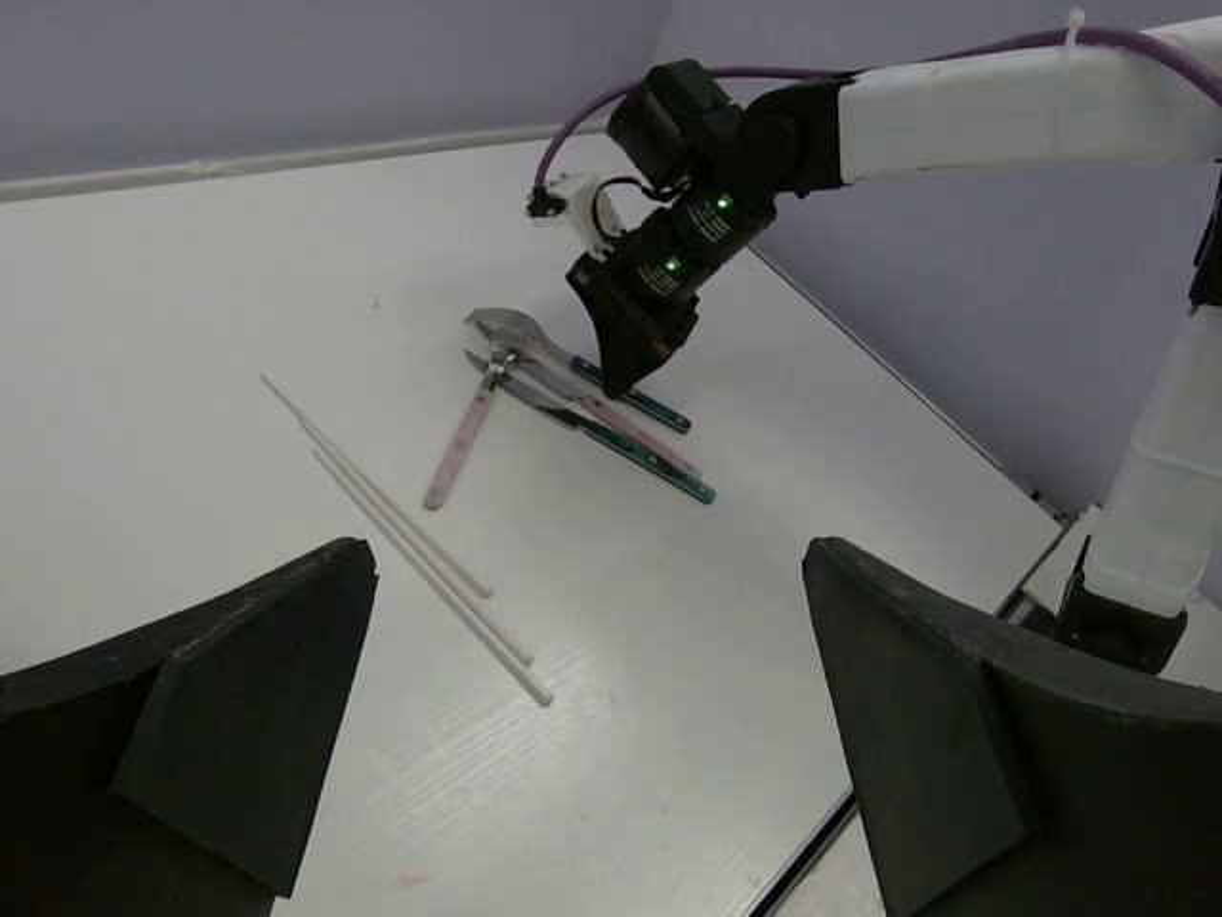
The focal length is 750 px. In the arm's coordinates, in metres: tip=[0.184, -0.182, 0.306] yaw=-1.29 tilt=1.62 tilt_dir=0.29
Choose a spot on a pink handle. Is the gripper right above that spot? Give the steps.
Pink handle: at (482, 402)
Where the gripper would land: (416, 892)
Error right in the image ~ -0.008 m, ignoring height (the point only appears right of the landing spot because of the viewpoint)
Error up in the image ~ 0.330 m
Image right, in the arm's axes = (cos(yaw), sin(yaw)) = (cos(-1.29), sin(-1.29)) = (0.277, -0.961)
Image up, in the arm's axes = (-sin(yaw), cos(yaw)) = (0.961, 0.277)
Move = error right * image right + error up * image up = -0.008 * (0.277, -0.961) + 0.330 * (0.961, 0.277) = (0.315, 0.099) m
Goal = tip + move = (0.184, -0.182) + (0.315, 0.099) = (0.499, -0.083) m
Distance to move = sqrt(0.315**2 + 0.099**2) = 0.330 m
Lined up (within 0.02 m)? 0.330 >= 0.02, so no
